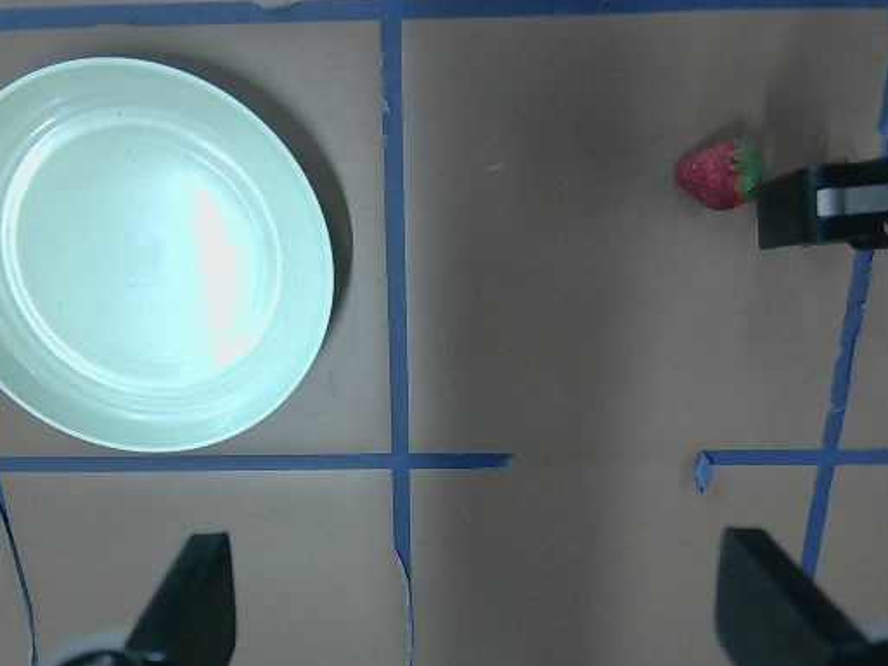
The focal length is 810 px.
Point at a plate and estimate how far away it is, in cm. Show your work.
Position in the image: (134, 253)
Edges: (132, 59), (132, 450)
Apparent size = 450 − 59 = 391 px
Real size ≈ 19.9 cm
Distance from the camera = focal length × real size ÷ apparent size = 810 × 19.9 ÷ 391 = 41.2 cm
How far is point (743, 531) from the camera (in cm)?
14.0
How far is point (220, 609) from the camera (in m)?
0.14
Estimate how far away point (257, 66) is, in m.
0.39
